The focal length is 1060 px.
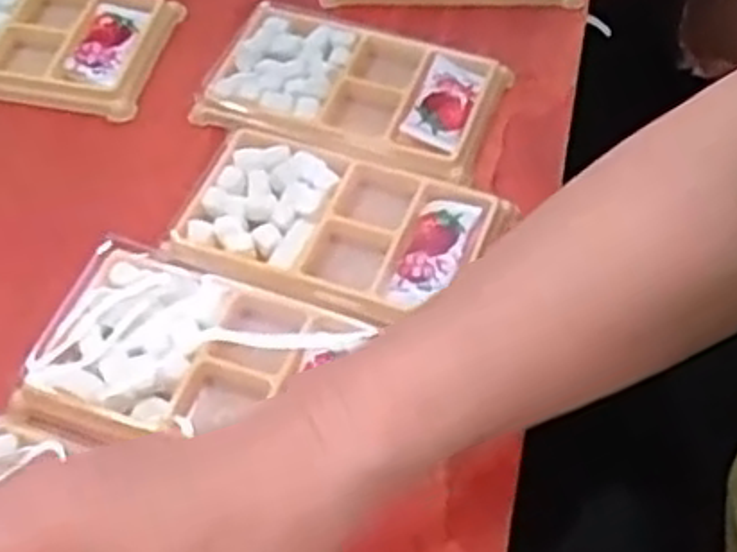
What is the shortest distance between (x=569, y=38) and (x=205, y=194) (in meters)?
0.21

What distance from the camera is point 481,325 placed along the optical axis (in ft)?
1.09

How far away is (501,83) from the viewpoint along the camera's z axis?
1.676 feet

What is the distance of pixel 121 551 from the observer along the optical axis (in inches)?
11.05

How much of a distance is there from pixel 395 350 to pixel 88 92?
0.863 feet

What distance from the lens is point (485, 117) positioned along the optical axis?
19.53 inches

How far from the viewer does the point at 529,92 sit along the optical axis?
52.1 cm

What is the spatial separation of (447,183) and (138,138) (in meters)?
0.15

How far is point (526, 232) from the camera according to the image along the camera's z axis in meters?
0.36

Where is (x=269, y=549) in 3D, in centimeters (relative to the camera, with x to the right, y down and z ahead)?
(-2.5, 7.2, 29.5)

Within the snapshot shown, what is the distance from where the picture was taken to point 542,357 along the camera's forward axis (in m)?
0.34

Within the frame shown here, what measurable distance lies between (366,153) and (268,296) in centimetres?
8.6

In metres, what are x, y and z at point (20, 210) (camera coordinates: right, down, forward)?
(-0.155, -0.031, 0.501)

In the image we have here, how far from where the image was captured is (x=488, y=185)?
488 millimetres

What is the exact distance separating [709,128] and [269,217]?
19.5 centimetres

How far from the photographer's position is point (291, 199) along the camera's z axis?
47.0 cm

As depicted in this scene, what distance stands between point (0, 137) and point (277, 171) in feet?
0.46

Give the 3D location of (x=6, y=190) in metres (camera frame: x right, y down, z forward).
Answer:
(-0.163, -0.040, 0.506)
